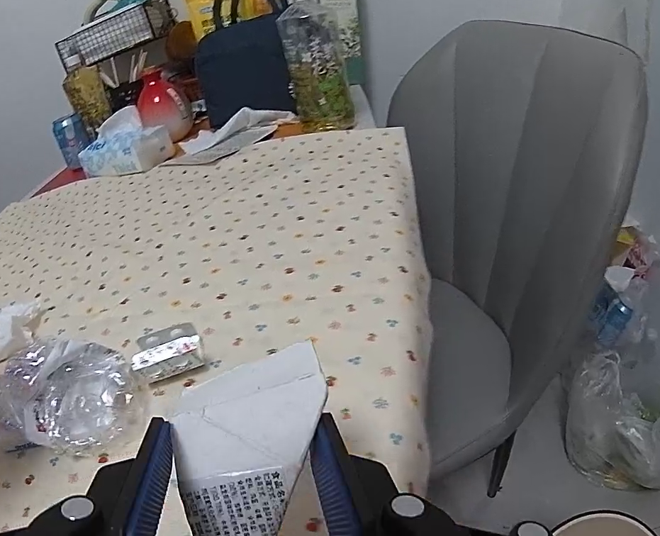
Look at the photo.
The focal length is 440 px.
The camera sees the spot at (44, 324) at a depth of 0.331 meters.
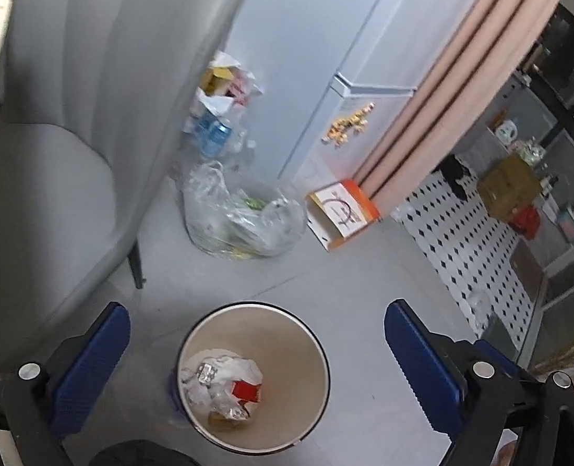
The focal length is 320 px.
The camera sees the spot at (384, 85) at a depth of 0.844 meters.
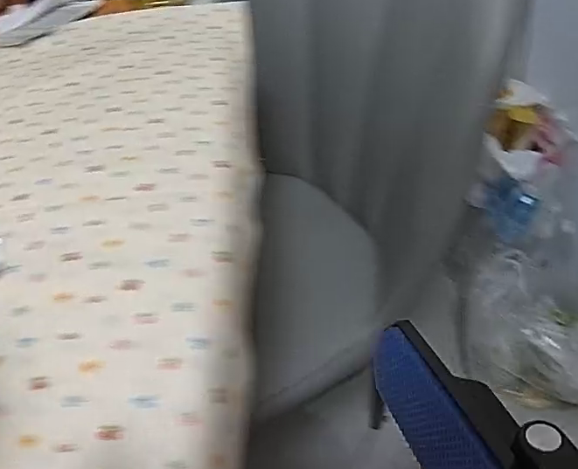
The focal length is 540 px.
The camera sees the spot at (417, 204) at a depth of 0.573 meters.
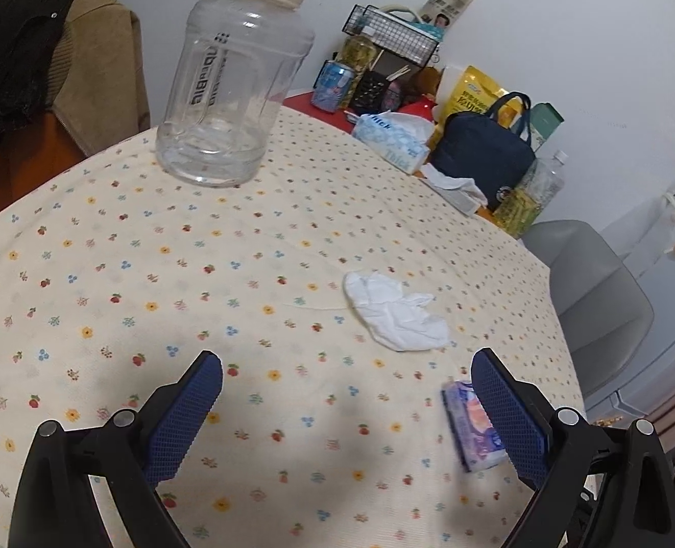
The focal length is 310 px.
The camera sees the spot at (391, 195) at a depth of 0.451 meters.
